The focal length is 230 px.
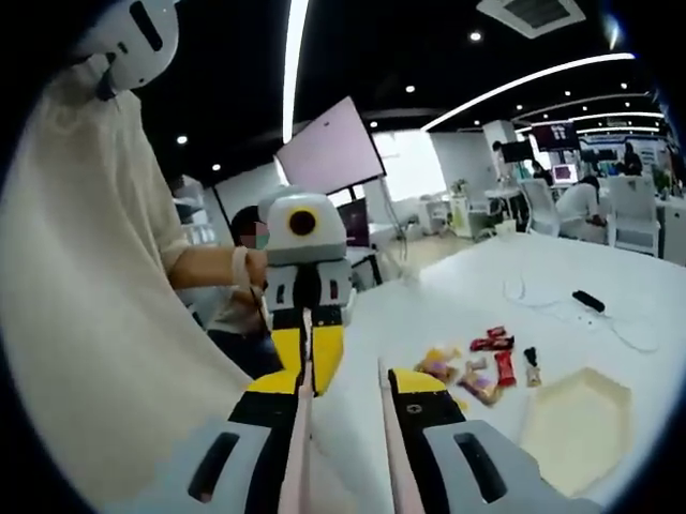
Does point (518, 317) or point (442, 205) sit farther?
point (442, 205)

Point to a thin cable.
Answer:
(533, 304)

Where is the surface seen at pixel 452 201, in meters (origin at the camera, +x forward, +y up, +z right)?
(3.820, 1.196, 1.989)

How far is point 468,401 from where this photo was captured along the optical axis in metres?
0.286

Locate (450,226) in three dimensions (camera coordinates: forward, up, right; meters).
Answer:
(4.186, 0.785, 2.086)

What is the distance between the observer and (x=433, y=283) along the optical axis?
76.7 cm

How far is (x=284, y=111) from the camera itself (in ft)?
7.732

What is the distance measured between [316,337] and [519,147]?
4310 mm

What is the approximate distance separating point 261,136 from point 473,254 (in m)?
3.801

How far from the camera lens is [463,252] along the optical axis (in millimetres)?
971

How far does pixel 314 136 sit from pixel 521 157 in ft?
12.323

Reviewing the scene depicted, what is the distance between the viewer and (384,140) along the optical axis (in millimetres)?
4821

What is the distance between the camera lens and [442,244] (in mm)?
3898

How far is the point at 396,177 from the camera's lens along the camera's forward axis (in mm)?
5006

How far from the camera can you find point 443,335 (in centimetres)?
48.0

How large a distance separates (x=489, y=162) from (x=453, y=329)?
6.772m

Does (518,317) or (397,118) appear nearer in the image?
(518,317)

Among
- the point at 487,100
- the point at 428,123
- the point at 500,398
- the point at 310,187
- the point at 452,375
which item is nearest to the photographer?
the point at 500,398
